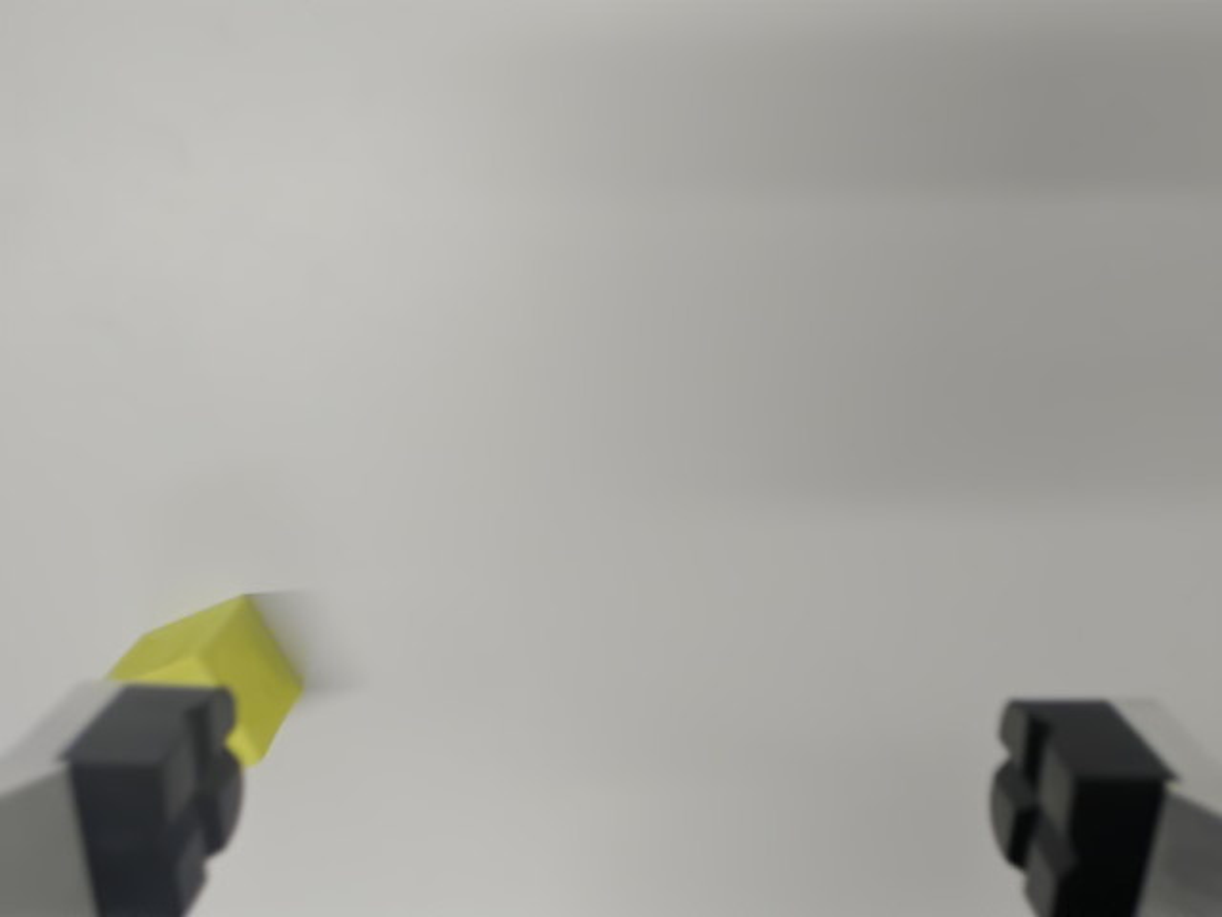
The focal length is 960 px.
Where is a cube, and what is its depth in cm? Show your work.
Location: (214, 669)
Edge pixels: (162, 625), (291, 708)
Span in pixels = sqrt((291 - 162)^2 + (708 - 625)^2) = 153 px
True span: about 6.7 cm
Depth = focal length * true span / span in pixels = 960 * 6.7 / 153 = 42.0 cm
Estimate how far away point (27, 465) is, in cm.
41.2
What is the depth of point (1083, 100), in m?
0.369
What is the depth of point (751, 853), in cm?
48.7
